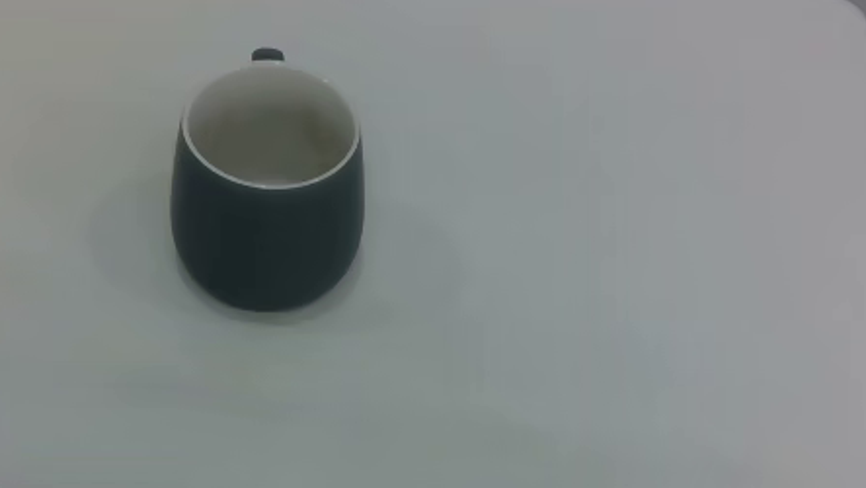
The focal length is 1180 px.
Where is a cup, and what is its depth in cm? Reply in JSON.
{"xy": [270, 141], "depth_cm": 58.9}
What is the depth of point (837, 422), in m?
0.556
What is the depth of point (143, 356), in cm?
56.3
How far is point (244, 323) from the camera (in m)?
0.575
